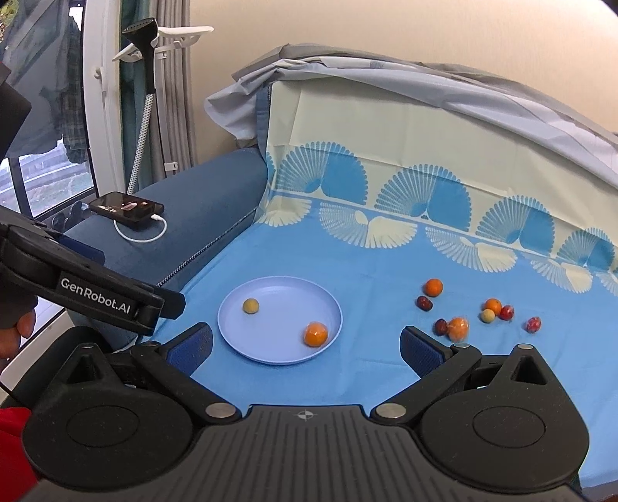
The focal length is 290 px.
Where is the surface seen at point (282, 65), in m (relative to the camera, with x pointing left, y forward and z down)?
(0.071, 0.713, -0.571)

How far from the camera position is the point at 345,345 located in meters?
0.432

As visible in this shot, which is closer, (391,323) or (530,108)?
(391,323)

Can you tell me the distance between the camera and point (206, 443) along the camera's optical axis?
45 millimetres

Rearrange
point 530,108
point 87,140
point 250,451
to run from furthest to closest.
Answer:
1. point 87,140
2. point 530,108
3. point 250,451

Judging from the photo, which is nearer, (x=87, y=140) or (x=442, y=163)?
(x=442, y=163)

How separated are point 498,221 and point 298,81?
2.284ft

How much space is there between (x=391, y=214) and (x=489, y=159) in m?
0.325

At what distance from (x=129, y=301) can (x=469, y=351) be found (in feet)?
0.465

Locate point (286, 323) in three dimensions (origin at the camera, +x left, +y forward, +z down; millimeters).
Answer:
(32, 461, 105)

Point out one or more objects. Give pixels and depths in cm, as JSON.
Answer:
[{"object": "yellowish longan", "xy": [250, 306], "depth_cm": 47.3}, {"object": "lavender plate", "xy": [232, 321], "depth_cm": 45.5}, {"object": "blue sheet", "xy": [367, 278], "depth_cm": 58.4}]

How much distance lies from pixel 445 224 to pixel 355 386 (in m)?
0.558

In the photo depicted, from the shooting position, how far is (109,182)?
39.53 inches

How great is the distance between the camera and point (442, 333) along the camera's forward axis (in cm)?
44.1

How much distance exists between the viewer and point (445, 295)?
530 millimetres

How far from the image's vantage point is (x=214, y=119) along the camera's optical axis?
2.634ft

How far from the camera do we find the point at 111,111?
33.06 inches

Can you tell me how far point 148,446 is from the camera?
0.041 meters
